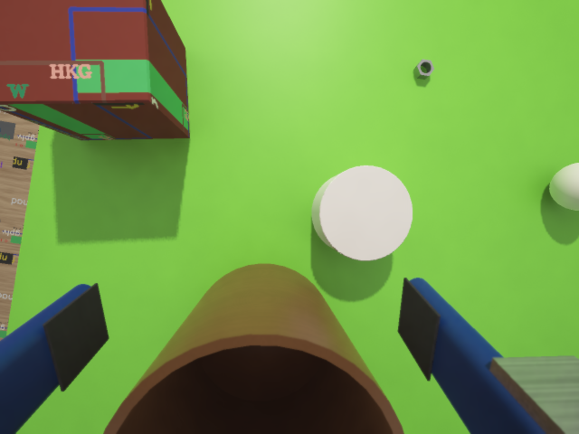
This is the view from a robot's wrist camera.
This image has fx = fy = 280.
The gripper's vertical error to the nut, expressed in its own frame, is 101 mm up.
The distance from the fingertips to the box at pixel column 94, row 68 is 111 mm.
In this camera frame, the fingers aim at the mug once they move down.
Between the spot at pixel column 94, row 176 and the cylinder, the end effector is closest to the cylinder.
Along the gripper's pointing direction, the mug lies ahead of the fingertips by 52 mm.
